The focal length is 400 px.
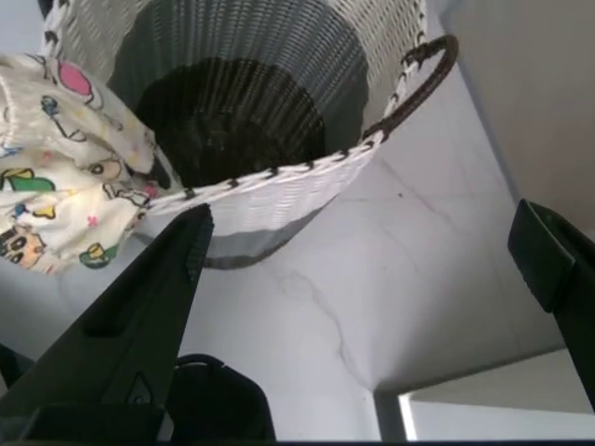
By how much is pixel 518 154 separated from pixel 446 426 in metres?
0.781

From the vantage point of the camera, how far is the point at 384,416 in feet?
2.452

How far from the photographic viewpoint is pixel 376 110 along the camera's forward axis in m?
0.517

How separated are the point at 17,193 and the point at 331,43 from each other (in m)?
0.540

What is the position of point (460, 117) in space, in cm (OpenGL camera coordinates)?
(46.1, 30.0, -110.0)

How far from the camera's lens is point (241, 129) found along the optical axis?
33.30 inches

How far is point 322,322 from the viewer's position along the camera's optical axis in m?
0.789

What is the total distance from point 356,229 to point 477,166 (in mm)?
442

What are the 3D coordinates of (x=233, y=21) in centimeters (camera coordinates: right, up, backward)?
(-9.8, 31.4, -63.6)

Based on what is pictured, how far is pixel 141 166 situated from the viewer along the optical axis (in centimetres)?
32.4

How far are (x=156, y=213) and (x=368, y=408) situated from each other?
63.0 cm

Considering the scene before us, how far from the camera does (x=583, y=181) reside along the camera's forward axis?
2.995ft

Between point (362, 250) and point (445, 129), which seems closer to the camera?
point (362, 250)

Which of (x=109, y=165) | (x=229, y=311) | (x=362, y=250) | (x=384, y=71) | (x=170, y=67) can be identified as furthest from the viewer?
(x=362, y=250)

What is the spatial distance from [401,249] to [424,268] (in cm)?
7.2

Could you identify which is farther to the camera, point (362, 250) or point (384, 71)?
point (362, 250)

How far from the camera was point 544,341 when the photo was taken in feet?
3.126

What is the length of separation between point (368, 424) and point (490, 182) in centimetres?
70.0

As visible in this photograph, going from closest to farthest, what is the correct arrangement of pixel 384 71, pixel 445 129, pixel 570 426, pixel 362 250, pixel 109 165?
1. pixel 109 165
2. pixel 570 426
3. pixel 384 71
4. pixel 362 250
5. pixel 445 129

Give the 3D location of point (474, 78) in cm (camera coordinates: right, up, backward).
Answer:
(52.4, 42.8, -114.9)

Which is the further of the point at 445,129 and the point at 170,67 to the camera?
the point at 445,129

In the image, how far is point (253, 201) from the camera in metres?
0.367

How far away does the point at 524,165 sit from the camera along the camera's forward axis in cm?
104.0
